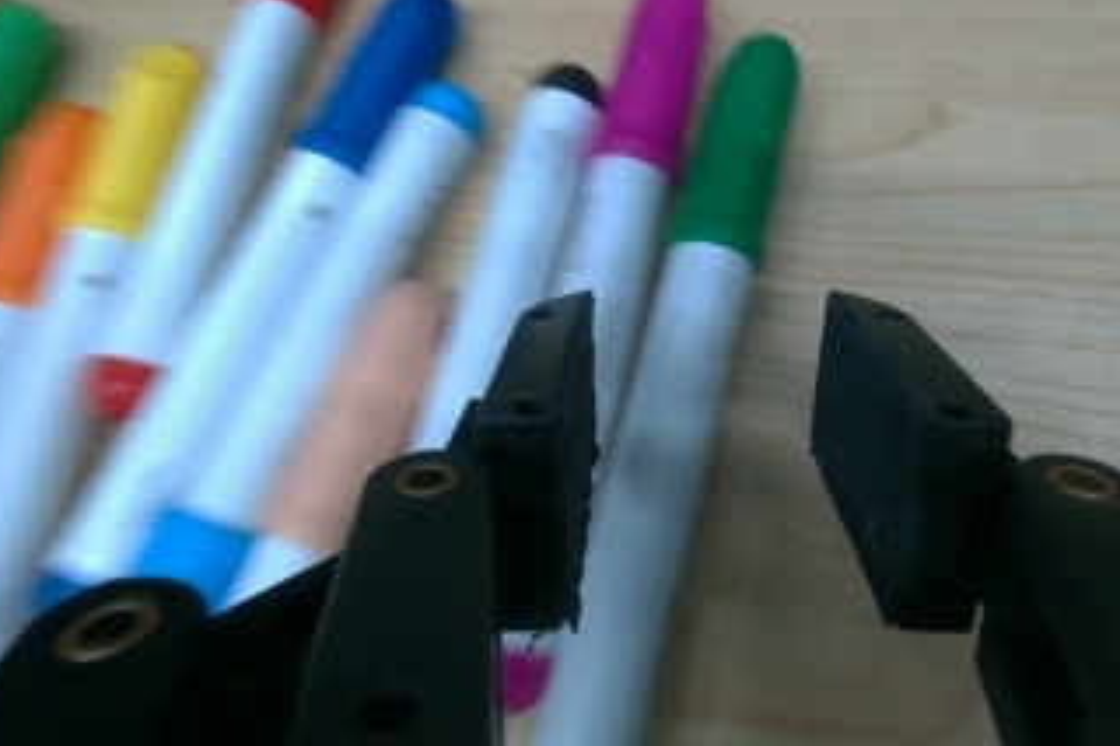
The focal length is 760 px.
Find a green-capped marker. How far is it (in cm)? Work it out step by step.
Location: (736, 145)
Edges: (700, 133), (781, 156)
Span in pixels = sqrt((781 - 700)^2 + (156 - 133)^2) = 84 px
Actual span: about 1.5 cm
Depth = focal length * actual span / span in pixels = 760 * 1.5 / 84 = 13.6 cm
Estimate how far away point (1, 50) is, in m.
0.170
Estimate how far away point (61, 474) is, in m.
0.134
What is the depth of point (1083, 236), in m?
0.132
